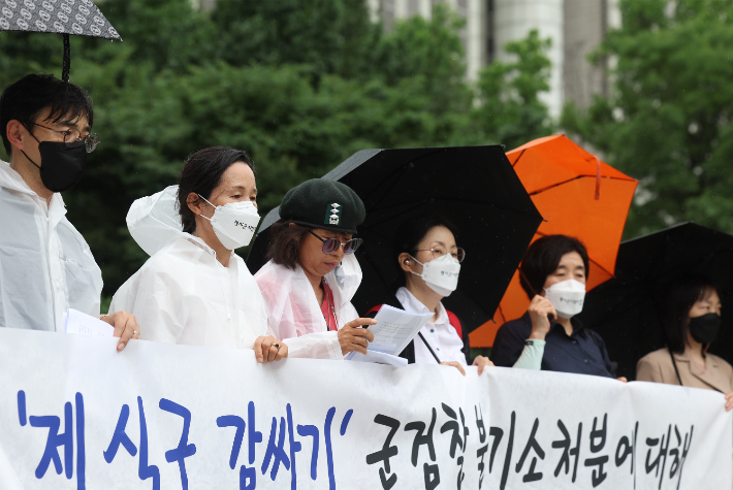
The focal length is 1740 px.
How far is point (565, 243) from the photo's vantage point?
949 cm

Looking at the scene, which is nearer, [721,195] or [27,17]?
[27,17]

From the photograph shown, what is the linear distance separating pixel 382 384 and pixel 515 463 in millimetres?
1208

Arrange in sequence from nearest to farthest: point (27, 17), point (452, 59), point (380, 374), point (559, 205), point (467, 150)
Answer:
point (27, 17), point (380, 374), point (467, 150), point (559, 205), point (452, 59)

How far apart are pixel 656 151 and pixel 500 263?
2720 cm

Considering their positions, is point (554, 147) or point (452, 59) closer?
point (554, 147)

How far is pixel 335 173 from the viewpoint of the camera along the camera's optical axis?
8.08 meters

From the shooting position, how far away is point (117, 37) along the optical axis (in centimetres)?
538

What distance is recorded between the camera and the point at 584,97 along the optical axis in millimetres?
74187

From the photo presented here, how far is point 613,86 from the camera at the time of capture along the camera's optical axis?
40156 millimetres

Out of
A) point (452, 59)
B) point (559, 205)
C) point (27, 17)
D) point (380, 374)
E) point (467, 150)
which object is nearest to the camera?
point (27, 17)

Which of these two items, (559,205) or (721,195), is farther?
(721,195)

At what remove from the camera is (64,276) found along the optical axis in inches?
224

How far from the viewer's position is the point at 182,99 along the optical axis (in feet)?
93.9

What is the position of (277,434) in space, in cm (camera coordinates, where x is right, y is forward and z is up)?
(-31, 602, -66)

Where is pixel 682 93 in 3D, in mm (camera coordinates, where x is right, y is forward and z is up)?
(6619, 36344, 3175)

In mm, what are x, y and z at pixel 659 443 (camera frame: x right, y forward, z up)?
(1532, 9094, -1038)

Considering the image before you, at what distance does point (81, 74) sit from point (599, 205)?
782 inches

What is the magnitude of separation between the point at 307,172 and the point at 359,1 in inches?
473

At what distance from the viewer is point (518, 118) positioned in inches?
1683

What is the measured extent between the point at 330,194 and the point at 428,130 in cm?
2592

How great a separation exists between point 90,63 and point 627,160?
12.1 m

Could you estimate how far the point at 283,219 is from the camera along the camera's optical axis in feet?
23.9
